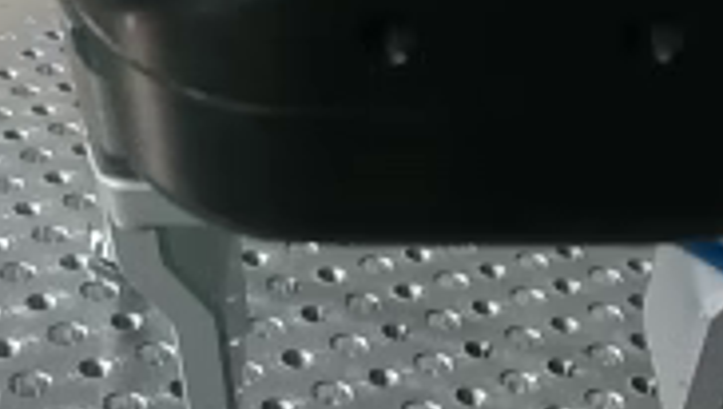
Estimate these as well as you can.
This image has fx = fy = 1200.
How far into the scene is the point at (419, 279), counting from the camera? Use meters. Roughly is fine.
0.31 m
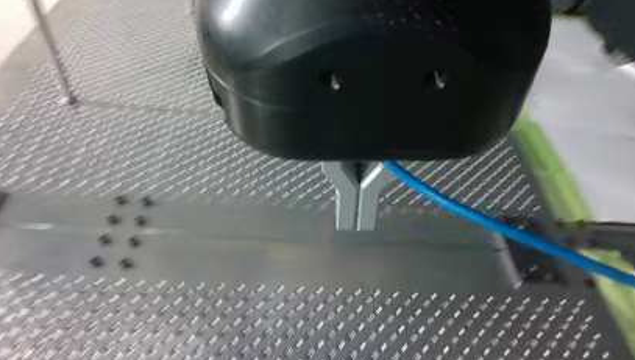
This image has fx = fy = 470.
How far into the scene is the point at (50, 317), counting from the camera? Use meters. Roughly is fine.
0.44 m
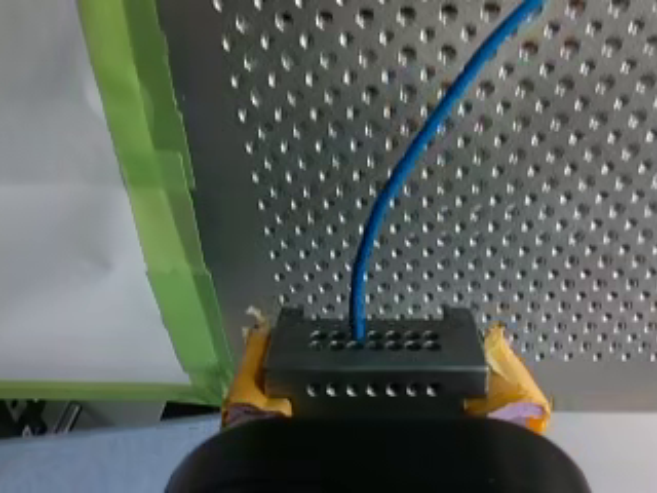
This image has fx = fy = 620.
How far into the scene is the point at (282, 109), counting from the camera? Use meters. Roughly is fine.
0.35 m
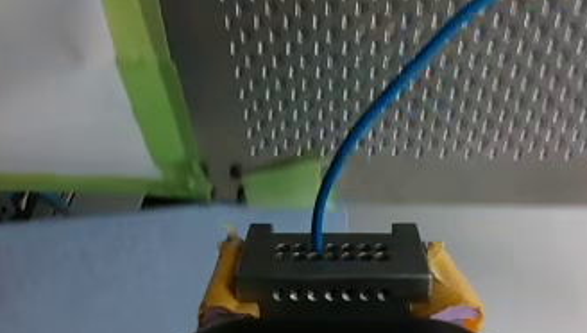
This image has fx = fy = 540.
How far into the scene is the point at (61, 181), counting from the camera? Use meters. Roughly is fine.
0.53 m
